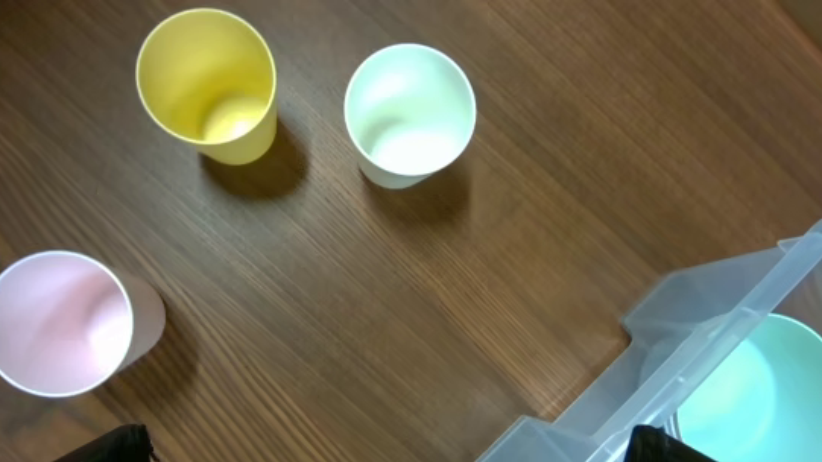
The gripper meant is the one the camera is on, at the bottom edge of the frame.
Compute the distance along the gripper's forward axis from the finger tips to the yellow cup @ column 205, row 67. 27.1 cm
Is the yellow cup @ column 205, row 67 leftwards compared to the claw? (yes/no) yes
